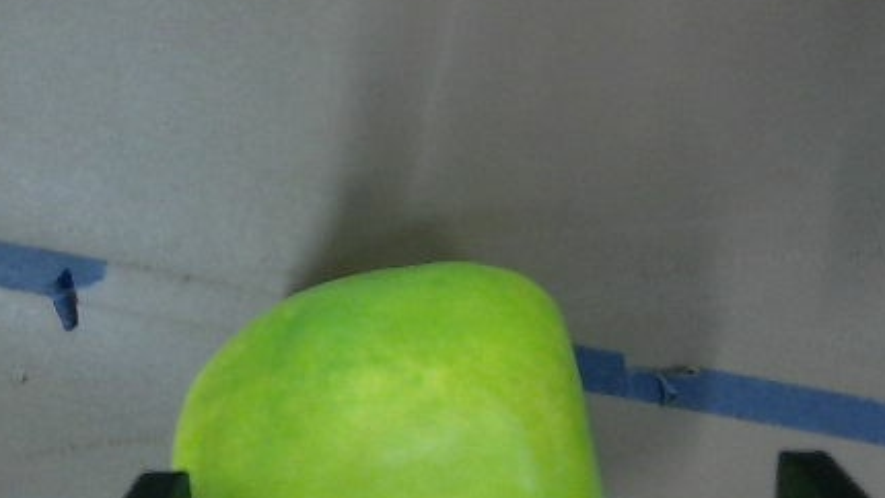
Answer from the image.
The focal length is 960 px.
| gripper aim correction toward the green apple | 0.6 inches left; 0.4 inches up |
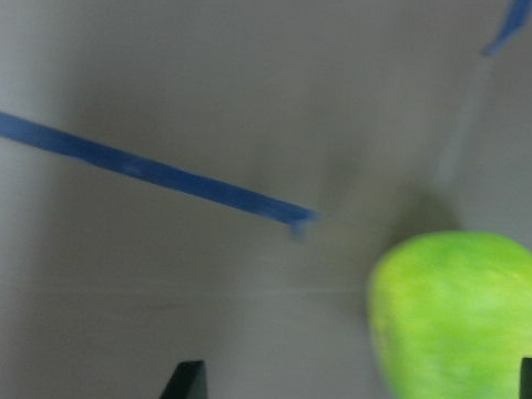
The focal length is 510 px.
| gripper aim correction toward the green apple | 1.6 inches right; 0.4 inches up |
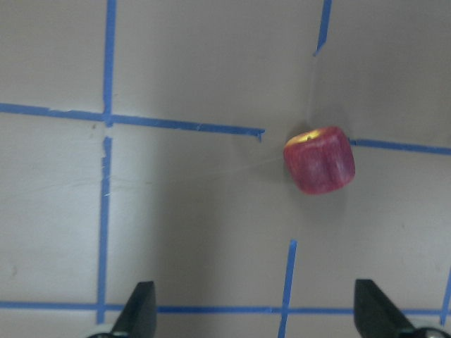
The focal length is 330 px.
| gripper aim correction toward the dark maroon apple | 3.3 inches right; 1.9 inches up |
